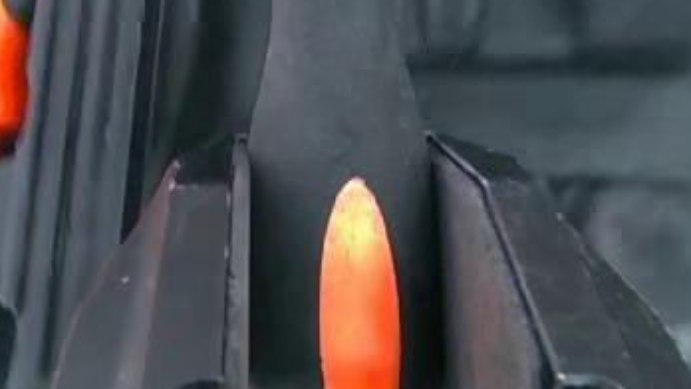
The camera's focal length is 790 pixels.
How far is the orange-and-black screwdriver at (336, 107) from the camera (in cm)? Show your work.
Physical size ≈ 1.7 cm
Endpoints: (257, 107), (416, 108)
Size in pixels = √((416 − 257)² + (108 − 107)²) = 159 px
Distance = focal length × physical size ÷ size in pixels = 790 × 1.7 ÷ 159 = 8.4 cm
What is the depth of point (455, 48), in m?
0.125
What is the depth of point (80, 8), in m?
0.134
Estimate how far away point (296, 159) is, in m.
0.081
